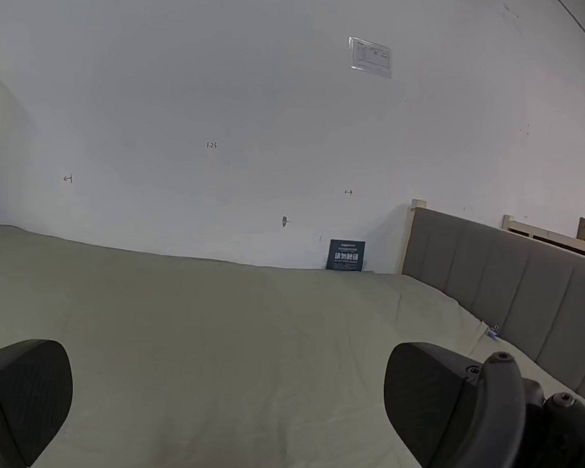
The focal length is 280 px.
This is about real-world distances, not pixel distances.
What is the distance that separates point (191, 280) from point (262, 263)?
1.332 ft

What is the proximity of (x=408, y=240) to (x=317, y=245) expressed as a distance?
0.431 metres

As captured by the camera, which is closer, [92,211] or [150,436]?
[150,436]

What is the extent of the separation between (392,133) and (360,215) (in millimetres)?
410

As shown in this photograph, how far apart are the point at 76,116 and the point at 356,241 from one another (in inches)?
54.72

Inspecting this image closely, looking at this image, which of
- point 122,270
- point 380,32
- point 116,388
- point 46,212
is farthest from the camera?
point 380,32

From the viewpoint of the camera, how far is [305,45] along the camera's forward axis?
1.050 meters

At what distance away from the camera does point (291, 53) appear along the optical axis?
1.046 meters

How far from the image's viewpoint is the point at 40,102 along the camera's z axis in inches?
32.26

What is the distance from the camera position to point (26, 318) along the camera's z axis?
41.3 cm

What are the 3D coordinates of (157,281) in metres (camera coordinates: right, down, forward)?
(-0.410, 0.157, 0.799)

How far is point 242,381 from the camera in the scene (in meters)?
0.476

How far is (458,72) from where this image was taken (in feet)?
4.053

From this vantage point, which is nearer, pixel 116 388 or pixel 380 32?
pixel 116 388

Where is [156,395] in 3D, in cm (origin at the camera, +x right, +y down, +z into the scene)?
(-20.9, 27.6, 38.5)

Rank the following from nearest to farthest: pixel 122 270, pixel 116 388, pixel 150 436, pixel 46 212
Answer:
pixel 150 436
pixel 116 388
pixel 122 270
pixel 46 212

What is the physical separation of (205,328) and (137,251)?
67.6cm

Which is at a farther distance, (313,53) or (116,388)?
(313,53)

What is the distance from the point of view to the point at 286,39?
102.6 cm

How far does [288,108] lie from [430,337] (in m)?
0.975

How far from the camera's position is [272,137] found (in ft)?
3.647

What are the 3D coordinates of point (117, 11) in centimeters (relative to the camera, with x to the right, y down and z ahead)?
(-73.2, -99.9, 81.3)

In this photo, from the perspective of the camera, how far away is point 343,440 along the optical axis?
37.8 cm
